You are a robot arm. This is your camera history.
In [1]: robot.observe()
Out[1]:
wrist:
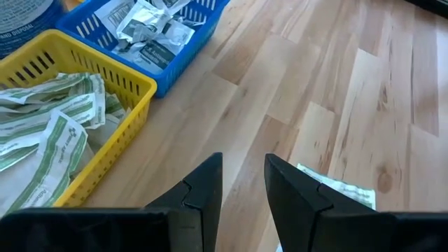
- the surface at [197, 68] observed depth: 28.0 centimeters
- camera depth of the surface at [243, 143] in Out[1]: 24.6 centimeters
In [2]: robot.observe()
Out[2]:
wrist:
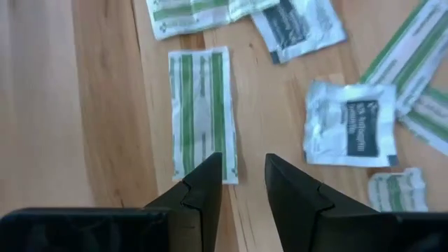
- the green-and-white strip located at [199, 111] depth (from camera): 14.8 centimeters
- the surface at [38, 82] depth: 15.1 centimeters
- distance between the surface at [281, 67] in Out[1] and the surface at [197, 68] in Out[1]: 11.4 centimeters
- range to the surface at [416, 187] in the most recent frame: 13.9 centimeters
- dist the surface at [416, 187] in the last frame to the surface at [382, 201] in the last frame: 2.3 centimeters
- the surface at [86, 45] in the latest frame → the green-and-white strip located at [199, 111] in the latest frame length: 9.2 centimeters
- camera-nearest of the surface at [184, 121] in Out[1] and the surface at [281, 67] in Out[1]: the surface at [184, 121] in Out[1]
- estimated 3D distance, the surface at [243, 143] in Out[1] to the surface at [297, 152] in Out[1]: 6.2 centimeters
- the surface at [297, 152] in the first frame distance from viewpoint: 25.2 centimeters
